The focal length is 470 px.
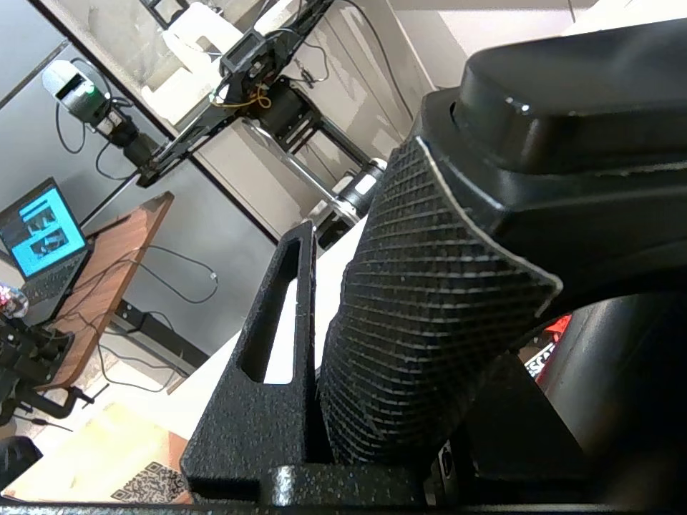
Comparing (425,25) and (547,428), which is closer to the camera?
(547,428)

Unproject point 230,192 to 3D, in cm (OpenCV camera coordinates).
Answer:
(-41.8, -24.1, 169.8)

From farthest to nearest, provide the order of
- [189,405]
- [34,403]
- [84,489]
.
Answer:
1. [34,403]
2. [189,405]
3. [84,489]

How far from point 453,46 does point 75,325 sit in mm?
1074

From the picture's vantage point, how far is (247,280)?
182.9cm

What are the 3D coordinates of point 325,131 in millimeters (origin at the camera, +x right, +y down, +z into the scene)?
(-52, -343, 1275)

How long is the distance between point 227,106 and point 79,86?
38.4 centimetres

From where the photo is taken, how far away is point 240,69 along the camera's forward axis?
1.09 meters

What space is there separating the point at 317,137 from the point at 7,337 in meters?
0.93

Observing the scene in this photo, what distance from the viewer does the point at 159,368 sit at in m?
1.43

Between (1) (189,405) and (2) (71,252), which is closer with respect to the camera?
(1) (189,405)

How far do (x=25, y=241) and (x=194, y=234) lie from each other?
0.54 metres

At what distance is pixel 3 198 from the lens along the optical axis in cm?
127.6

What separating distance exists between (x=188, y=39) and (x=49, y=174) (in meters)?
0.56

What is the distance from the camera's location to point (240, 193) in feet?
5.64

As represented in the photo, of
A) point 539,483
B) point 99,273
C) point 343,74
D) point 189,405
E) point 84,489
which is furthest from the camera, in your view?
point 343,74

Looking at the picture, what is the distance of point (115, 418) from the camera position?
1.025ft

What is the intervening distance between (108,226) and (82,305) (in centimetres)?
30.6

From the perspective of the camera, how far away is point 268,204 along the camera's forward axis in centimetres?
179.6

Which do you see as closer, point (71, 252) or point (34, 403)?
point (34, 403)

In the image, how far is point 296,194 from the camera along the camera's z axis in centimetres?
183.7

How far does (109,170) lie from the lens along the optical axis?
1.34 m

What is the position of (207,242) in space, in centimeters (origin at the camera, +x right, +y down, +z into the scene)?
(-49.6, -5.4, 168.0)
